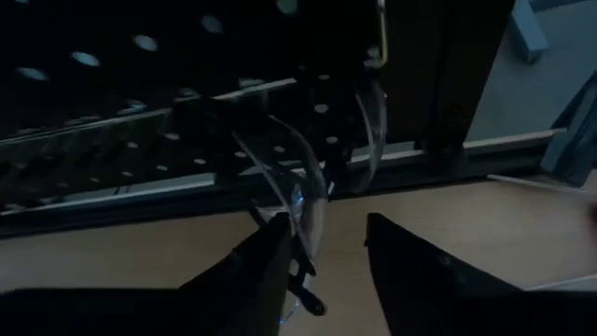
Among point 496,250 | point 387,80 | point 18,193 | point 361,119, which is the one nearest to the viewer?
point 387,80

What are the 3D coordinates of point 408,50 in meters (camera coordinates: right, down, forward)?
(0.047, -0.052, 0.133)

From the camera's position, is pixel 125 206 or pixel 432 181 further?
pixel 125 206

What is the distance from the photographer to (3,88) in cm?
15.1

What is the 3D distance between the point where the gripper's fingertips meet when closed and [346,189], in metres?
0.118

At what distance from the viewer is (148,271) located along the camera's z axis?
0.261 meters

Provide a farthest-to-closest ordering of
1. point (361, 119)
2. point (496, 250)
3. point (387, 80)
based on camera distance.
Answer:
point (496, 250) > point (361, 119) > point (387, 80)

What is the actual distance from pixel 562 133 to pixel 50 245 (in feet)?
1.477

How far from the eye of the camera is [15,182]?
243 millimetres

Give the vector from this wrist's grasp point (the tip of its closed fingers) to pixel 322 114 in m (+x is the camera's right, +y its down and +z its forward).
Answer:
(0.001, -0.049, 0.060)

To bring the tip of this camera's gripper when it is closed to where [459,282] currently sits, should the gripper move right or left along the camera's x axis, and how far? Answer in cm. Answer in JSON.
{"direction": "right", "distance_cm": 2.0}

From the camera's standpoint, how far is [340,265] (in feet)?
0.717

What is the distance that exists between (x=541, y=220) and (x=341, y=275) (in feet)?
0.445

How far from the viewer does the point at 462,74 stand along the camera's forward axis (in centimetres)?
14.5

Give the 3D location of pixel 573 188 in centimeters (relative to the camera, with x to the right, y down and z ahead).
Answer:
(17.9, 1.2, 19.7)

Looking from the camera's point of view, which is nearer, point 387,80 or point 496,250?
point 387,80

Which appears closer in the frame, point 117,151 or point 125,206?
point 117,151

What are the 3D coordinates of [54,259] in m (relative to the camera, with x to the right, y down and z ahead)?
(-0.245, 0.088, 0.297)

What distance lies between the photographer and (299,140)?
0.186 meters

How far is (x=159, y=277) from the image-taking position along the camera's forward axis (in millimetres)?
255

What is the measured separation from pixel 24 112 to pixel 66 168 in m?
0.068

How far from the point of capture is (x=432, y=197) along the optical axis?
0.725 feet

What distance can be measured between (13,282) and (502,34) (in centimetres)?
44.2

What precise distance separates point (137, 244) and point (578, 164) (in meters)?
0.339

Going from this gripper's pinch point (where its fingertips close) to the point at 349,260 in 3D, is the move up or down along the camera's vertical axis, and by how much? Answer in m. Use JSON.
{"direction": "down", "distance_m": 0.047}

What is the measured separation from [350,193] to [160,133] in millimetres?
138

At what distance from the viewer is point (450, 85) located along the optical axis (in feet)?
0.498
